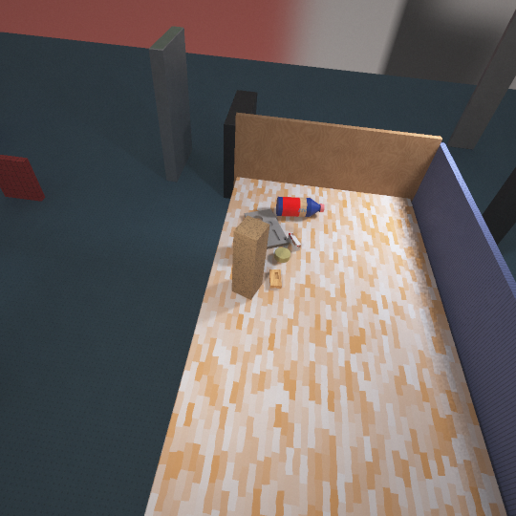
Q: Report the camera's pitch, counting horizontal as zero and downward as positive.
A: approx. 47°
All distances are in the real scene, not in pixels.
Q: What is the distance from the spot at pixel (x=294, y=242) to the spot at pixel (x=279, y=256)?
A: approx. 8.1 centimeters
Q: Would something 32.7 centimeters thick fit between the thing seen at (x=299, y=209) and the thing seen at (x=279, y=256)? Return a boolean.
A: false
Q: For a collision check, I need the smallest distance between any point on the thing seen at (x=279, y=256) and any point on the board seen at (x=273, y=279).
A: approx. 4.0 centimeters
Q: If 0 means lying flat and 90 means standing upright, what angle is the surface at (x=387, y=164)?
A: approx. 90°
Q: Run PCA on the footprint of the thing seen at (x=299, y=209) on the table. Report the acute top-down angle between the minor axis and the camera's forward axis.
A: approx. 2°
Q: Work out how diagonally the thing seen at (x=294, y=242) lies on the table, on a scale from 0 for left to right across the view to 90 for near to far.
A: approx. 66°
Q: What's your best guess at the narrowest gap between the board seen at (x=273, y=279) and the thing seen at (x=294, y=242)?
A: approx. 10.8 centimeters
